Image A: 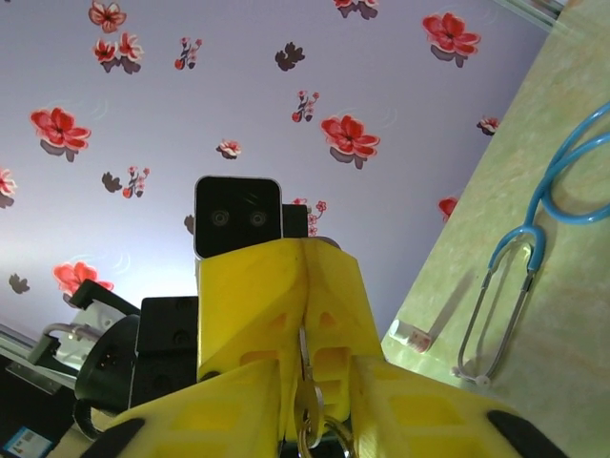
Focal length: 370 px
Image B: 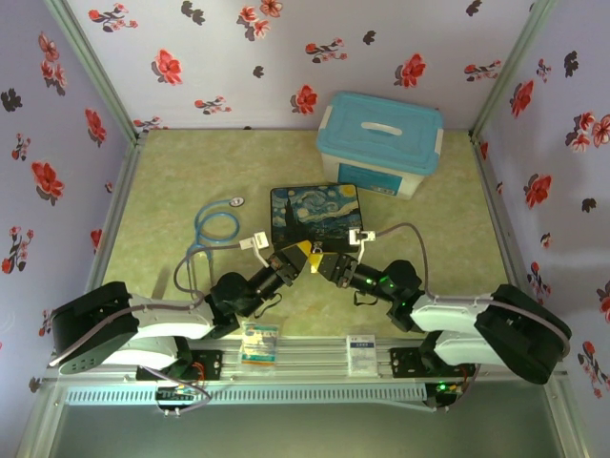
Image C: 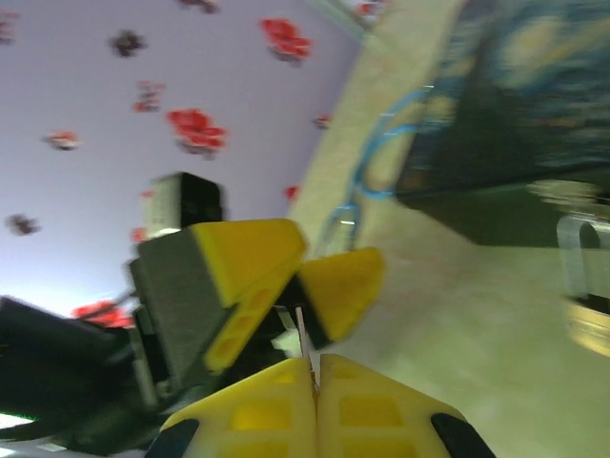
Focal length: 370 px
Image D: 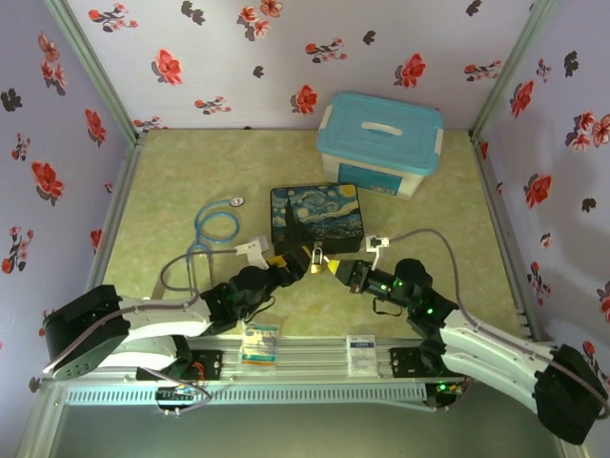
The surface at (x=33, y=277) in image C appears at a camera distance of 25.1 inches.
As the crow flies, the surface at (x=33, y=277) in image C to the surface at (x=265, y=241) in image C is 27.0 inches.
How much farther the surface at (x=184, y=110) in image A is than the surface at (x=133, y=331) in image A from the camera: 19.3 inches.
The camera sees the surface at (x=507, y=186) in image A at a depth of 20.1 inches.
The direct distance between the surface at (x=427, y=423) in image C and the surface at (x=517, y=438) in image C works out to 7.6 inches.
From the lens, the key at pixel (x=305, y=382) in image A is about 3.8 inches away.
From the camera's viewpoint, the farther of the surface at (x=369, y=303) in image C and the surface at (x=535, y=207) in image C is the surface at (x=369, y=303) in image C.
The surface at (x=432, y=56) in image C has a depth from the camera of 18.8 inches.
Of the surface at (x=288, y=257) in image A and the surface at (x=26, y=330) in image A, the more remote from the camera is the surface at (x=26, y=330) in image A.
